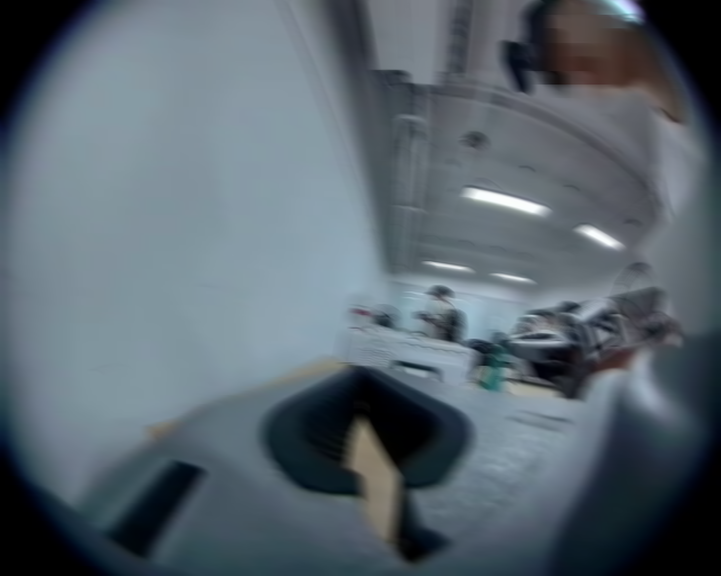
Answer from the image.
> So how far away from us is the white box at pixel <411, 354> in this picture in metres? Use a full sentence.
Relative to the camera, the white box at pixel <411, 354> sits at a depth of 0.60 m.
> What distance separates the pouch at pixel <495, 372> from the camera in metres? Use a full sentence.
The camera sees the pouch at pixel <495, 372> at a depth of 0.23 m.
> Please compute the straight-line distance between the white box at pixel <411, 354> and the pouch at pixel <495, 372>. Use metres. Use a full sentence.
From the white box at pixel <411, 354> to the pouch at pixel <495, 372> it is 0.39 m.
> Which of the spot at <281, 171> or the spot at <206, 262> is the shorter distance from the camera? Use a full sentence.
Looking at the spot at <281, 171> and the spot at <206, 262>, what sits nearer the lens is the spot at <206, 262>.
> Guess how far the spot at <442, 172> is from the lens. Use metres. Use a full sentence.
The spot at <442, 172> appears at a camera distance of 2.53 m.
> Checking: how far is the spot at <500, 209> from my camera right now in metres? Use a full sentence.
From the lens, the spot at <500, 209> is about 2.86 m away.
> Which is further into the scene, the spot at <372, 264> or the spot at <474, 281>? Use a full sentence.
Ranking the spot at <372, 264> and the spot at <474, 281> by depth, the farther comes out as the spot at <474, 281>.
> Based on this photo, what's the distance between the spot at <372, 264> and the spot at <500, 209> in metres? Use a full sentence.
The 3D distance between the spot at <372, 264> and the spot at <500, 209> comes to 3.07 m.
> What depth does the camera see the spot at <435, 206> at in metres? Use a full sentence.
The camera sees the spot at <435, 206> at a depth of 3.49 m.
